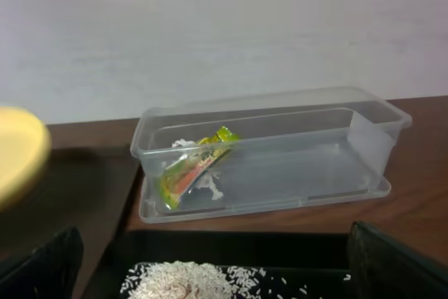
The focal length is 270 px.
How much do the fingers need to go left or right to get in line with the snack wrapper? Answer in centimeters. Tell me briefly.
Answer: Close to 3.4 centimetres left.
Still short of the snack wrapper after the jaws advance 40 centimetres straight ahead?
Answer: no
